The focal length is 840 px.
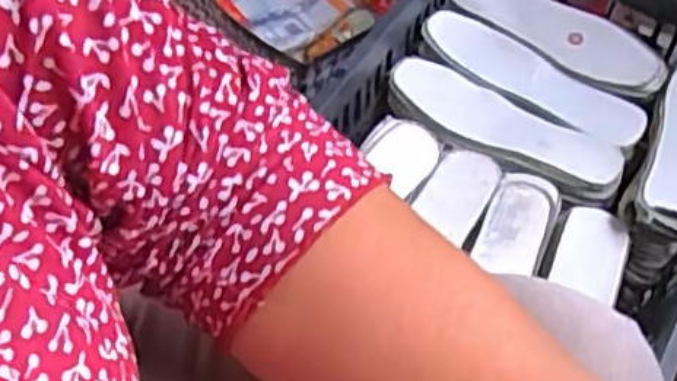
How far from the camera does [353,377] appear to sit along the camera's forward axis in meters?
0.296

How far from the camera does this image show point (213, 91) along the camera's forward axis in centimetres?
30.4

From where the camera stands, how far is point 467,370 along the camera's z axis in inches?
11.00

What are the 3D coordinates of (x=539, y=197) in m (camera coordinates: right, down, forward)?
(0.179, 0.006, 0.740)

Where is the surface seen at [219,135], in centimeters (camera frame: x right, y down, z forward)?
(-4.3, -2.0, 30.5)

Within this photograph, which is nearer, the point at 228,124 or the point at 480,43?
the point at 228,124

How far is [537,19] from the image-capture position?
0.846 metres

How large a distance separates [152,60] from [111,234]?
0.065 meters

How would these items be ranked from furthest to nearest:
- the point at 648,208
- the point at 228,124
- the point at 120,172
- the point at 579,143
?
the point at 579,143 > the point at 648,208 > the point at 228,124 > the point at 120,172

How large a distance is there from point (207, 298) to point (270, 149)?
2.40 inches

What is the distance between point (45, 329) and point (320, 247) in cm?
9.9

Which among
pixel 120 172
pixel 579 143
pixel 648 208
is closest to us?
pixel 120 172

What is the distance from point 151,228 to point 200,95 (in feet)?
0.170

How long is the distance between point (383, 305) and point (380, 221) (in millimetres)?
37

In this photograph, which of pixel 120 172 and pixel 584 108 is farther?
pixel 584 108

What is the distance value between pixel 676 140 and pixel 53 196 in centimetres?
63.5

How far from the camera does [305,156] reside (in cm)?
31.9

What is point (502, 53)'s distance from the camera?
83.0cm

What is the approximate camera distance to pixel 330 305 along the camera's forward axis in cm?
29.5

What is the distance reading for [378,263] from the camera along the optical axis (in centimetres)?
29.7

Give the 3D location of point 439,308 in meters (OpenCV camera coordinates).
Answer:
(0.035, 0.041, 0.287)

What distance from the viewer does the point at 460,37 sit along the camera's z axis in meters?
0.840
